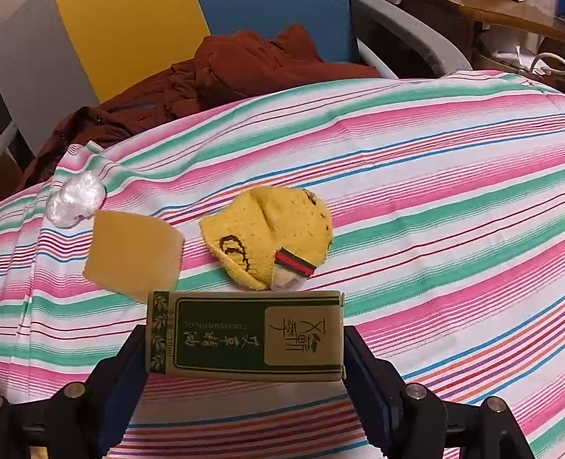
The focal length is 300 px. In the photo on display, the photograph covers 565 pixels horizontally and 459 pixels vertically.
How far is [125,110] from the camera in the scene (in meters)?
0.59

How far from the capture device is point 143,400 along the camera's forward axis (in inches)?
6.26

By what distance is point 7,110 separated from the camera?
2.311 ft

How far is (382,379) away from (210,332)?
2.31 inches

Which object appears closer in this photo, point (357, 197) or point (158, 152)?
point (357, 197)

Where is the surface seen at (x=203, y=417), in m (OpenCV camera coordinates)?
(-0.044, 0.112, 0.150)

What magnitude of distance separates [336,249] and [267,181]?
8.2cm

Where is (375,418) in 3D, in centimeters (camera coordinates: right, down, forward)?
(2.8, 5.3, 7.1)

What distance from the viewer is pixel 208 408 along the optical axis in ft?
0.51

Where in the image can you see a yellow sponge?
(135,255)

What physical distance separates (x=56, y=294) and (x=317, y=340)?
0.24 m

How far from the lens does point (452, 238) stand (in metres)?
0.19

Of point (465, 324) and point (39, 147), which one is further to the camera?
point (39, 147)

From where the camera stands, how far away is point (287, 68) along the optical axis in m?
0.32

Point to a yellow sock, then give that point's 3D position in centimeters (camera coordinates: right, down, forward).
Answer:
(270, 243), at (-0.6, 0.8, 16.3)

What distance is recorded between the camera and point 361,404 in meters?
0.08

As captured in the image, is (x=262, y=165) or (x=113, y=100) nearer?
(x=262, y=165)

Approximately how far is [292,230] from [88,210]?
8.54 inches

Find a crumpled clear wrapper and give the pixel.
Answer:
(76, 199)

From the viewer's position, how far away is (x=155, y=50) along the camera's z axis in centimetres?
64.8
